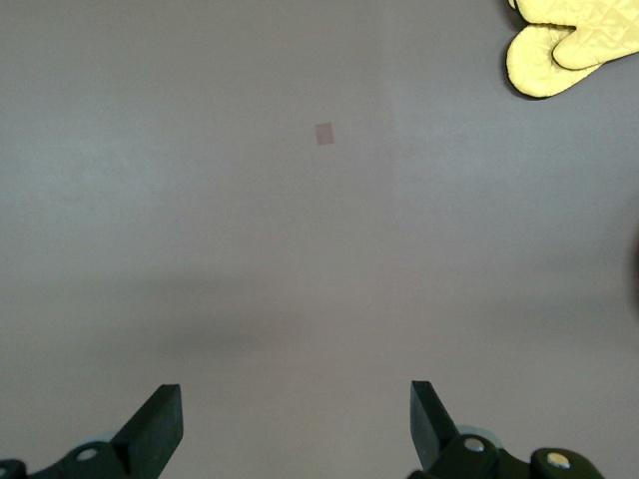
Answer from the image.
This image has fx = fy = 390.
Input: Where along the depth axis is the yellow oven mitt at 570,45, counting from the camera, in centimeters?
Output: 51.3 cm
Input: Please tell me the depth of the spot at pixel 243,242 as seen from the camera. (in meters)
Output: 0.571 m
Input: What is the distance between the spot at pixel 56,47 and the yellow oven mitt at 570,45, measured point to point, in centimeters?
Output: 71.2 cm
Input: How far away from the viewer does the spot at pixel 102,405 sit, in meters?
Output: 0.603 m
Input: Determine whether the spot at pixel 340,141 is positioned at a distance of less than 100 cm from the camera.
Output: Yes
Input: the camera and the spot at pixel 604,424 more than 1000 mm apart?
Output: No
